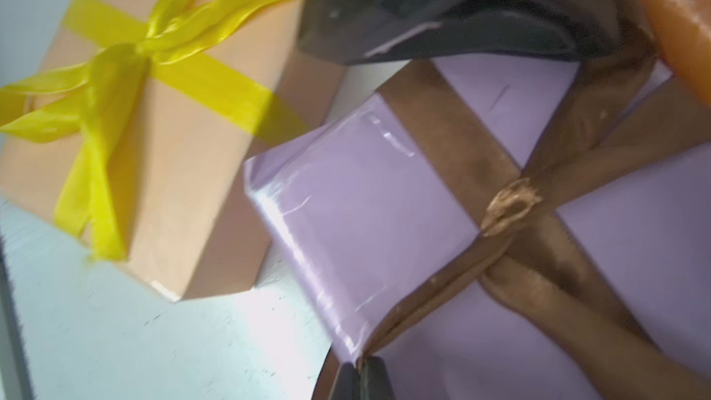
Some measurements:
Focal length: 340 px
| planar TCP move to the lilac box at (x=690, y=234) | 103 millimeters to the right, then 31 millimeters up |
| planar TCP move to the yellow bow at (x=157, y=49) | 81 millimeters to the left, then 68 millimeters up |
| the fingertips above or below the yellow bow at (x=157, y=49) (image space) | below |
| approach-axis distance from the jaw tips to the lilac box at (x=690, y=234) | 21 millimeters |
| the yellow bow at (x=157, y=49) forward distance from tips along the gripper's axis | 102 millimeters |
